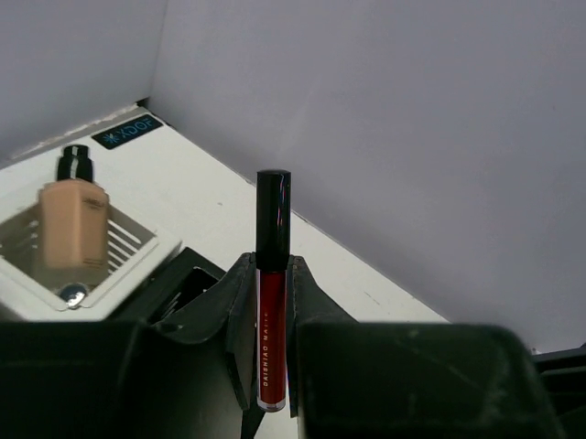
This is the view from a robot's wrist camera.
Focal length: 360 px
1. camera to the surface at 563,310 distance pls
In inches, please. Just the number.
19.8
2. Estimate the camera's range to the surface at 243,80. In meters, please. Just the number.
0.517
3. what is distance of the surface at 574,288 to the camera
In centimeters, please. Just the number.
48.2
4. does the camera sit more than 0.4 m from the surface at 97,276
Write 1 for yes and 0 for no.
0
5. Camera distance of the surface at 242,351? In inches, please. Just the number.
3.7
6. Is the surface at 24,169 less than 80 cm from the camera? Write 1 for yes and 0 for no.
1
